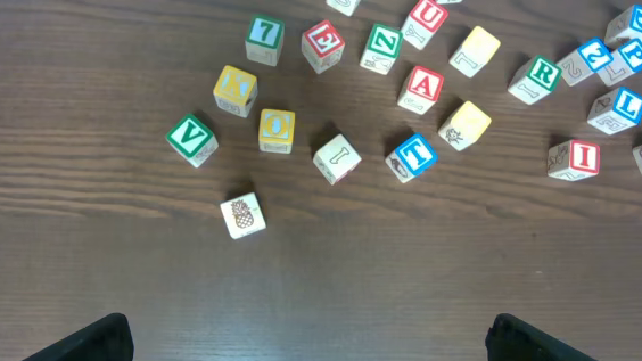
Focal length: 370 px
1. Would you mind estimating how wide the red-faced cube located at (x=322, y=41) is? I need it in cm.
3.7
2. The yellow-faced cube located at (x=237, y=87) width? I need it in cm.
3.5
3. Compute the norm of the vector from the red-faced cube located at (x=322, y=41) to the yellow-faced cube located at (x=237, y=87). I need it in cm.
9.1
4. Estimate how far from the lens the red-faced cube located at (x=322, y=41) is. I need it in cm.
34.2
